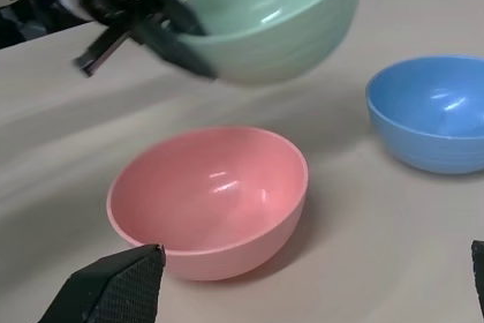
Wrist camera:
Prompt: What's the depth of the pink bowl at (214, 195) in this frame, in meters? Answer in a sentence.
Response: The distance between the lens and the pink bowl at (214, 195) is 0.353 meters.

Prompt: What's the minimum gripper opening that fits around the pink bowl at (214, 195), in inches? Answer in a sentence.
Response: The width of the pink bowl at (214, 195) is 4.9 inches.

